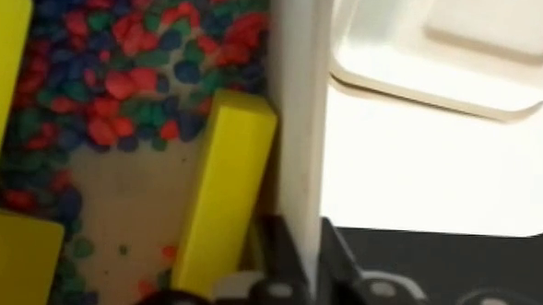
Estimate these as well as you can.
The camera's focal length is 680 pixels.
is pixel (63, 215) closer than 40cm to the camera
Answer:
Yes
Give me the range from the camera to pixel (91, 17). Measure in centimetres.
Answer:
18.9cm
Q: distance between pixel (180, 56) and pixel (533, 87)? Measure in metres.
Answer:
0.279m
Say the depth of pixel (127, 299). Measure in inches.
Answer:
7.9in
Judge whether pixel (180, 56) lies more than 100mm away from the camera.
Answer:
Yes
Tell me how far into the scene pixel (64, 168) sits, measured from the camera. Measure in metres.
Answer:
0.197m
